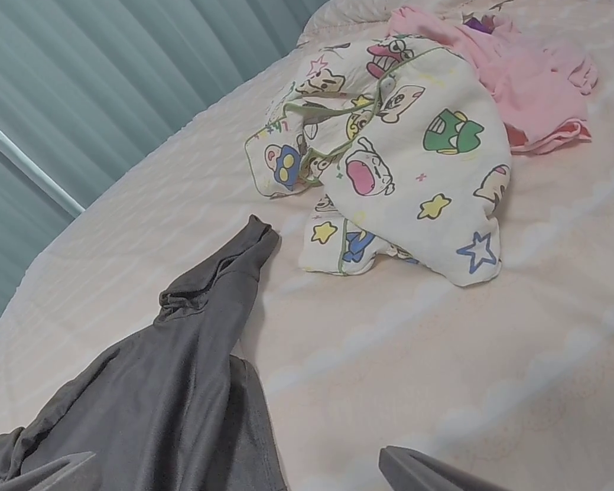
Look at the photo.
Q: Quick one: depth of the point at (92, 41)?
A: 39.9 inches
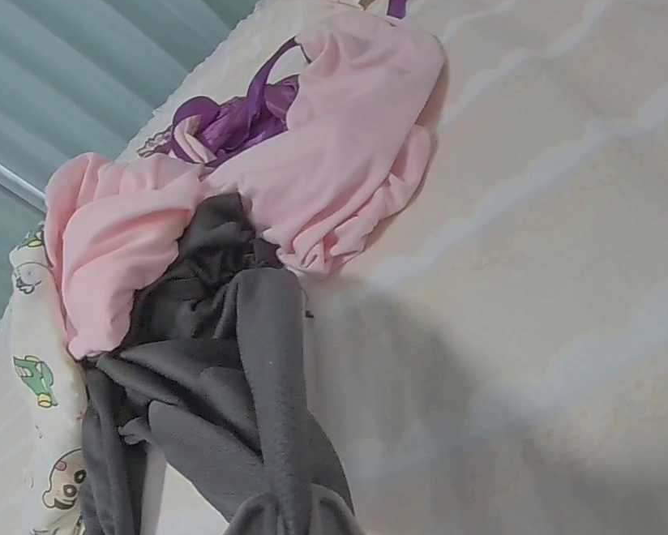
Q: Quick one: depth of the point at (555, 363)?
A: 4.9 inches
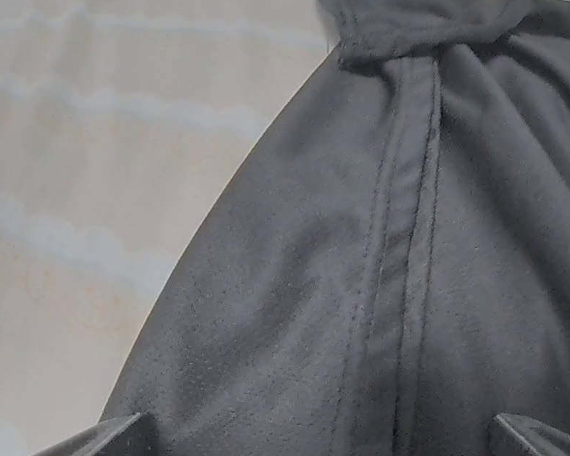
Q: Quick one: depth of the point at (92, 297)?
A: 4.7 inches
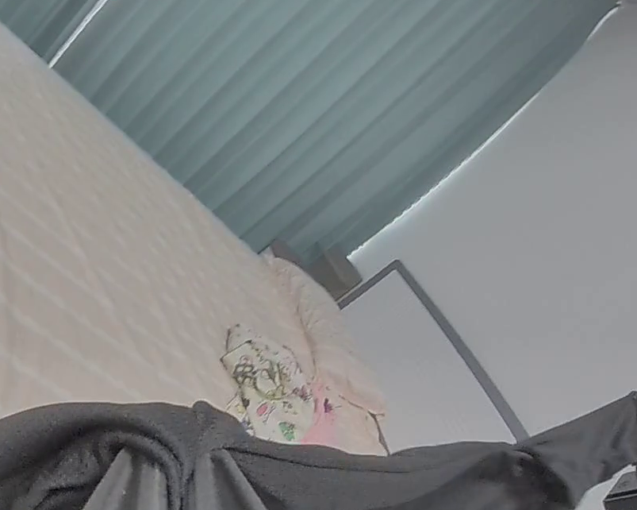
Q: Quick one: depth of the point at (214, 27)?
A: 62.1 inches
